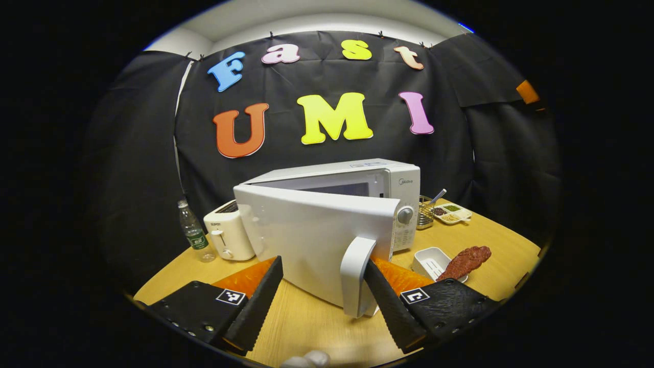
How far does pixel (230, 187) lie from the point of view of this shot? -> 26.6 inches
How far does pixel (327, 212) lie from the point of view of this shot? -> 6.0 inches
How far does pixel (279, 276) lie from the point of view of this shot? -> 4.8 inches
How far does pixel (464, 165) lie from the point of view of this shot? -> 26.8 inches
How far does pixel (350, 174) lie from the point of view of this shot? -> 12.8 inches
